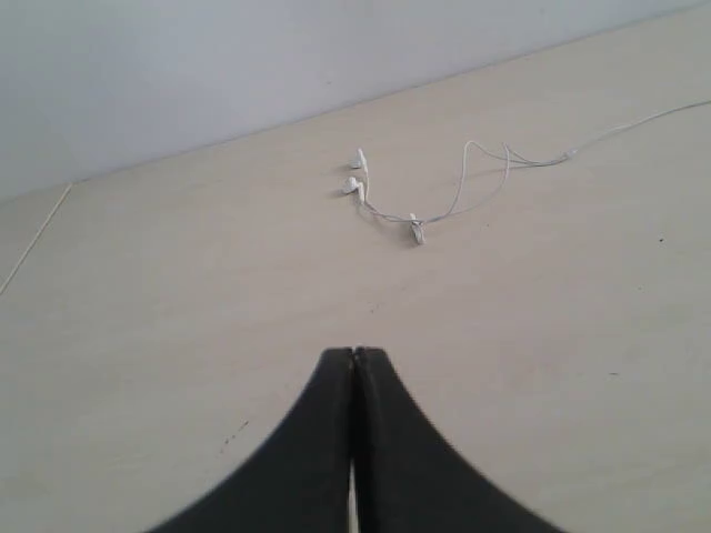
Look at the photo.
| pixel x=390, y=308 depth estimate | 36.9 cm |
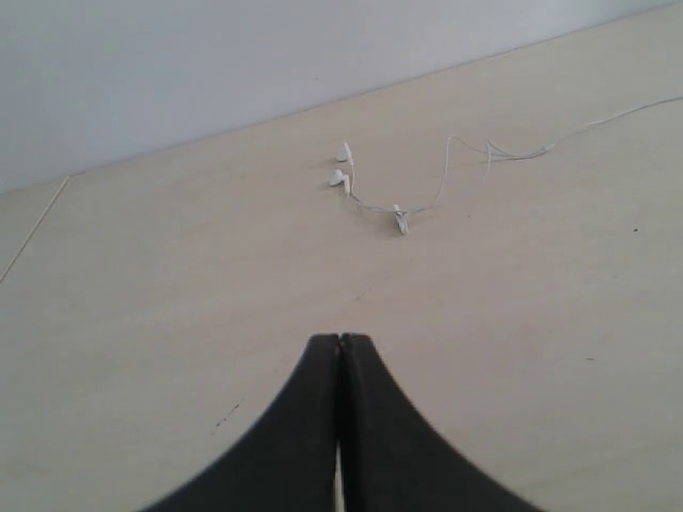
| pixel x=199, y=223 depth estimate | 51.1 cm |
